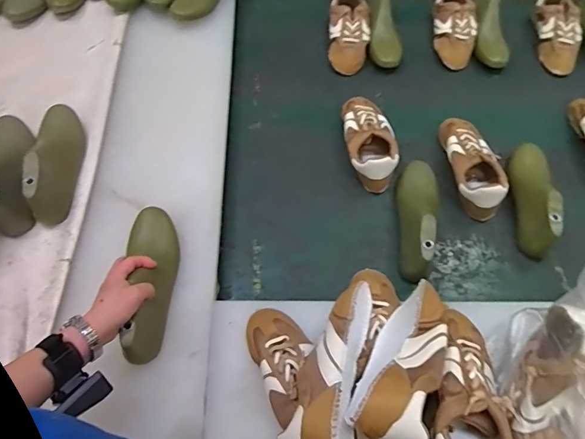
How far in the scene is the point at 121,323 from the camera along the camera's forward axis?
0.52m

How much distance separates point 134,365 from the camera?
58.3cm

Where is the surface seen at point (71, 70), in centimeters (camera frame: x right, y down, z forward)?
(-46.0, -31.0, 86.6)

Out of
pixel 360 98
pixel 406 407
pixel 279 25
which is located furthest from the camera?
pixel 279 25

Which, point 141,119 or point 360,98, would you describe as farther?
point 360,98

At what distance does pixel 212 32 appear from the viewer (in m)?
0.95

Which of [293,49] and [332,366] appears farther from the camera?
[293,49]

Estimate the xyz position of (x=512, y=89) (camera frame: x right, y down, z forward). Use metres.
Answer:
(0.497, -0.295, 0.967)

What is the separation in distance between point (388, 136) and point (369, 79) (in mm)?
218

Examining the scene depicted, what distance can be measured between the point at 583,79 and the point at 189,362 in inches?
41.32

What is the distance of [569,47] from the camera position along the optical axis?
992mm

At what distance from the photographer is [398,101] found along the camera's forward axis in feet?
3.09

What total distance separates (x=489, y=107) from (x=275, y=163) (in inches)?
19.72

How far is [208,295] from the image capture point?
2.138 feet

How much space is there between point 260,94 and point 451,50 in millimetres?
469

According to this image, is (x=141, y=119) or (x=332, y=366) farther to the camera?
(x=141, y=119)

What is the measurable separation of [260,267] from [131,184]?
0.848ft

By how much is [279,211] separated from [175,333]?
11.05 inches

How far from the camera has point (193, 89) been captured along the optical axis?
86.4cm

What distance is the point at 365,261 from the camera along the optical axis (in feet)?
2.45

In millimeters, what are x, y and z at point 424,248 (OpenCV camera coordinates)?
(207, 45, 671)

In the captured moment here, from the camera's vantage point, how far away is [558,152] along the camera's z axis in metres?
0.89

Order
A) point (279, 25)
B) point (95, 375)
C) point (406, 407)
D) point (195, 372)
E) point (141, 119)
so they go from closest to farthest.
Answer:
point (406, 407), point (95, 375), point (195, 372), point (141, 119), point (279, 25)
